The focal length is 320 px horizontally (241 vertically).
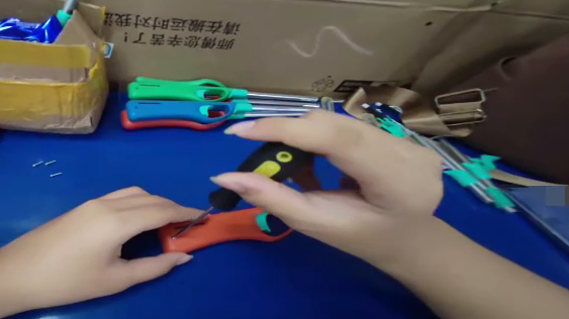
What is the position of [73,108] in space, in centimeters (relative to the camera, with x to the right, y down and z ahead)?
(-18.7, -6.2, 25.5)

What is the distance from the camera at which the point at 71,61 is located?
20.9 centimetres

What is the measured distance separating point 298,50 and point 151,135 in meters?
0.229

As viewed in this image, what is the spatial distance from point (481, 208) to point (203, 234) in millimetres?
327

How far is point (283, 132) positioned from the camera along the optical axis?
148 millimetres

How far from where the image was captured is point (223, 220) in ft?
0.921

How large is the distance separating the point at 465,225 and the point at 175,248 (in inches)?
13.33

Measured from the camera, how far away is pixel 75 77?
22.6 centimetres

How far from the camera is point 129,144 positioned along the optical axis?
0.328 metres

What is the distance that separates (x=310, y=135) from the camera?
0.146 metres

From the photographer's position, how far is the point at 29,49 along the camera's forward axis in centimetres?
18.7

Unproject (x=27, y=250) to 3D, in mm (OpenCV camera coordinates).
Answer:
(-152, 77, 164)

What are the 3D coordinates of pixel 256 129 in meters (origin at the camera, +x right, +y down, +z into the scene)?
(-0.012, -0.018, 0.152)

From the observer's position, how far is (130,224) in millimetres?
189

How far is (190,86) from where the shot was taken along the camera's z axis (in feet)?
1.297

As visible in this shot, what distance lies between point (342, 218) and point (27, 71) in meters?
0.255

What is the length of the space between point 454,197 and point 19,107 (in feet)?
1.611
